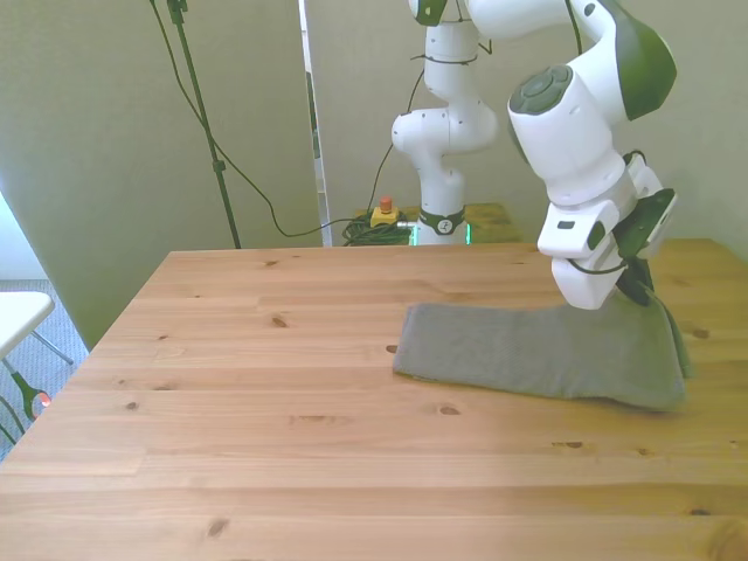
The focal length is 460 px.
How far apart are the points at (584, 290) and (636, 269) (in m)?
0.12
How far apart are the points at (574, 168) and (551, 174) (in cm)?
2.5
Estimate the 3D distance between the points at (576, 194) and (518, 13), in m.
0.30
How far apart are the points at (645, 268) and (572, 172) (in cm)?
21.1
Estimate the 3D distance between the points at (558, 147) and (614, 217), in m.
0.11
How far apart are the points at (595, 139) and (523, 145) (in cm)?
7.1
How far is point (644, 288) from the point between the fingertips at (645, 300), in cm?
3.5
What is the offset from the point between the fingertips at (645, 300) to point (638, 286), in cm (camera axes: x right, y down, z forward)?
-2.8, -2.0, -3.3
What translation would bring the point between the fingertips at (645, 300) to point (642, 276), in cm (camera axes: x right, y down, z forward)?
-2.3, -3.4, -3.2
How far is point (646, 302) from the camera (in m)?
0.62
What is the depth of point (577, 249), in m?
0.51
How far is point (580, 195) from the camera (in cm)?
50.7
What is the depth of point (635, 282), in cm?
59.9
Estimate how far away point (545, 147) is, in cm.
48.2
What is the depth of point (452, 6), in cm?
78.4
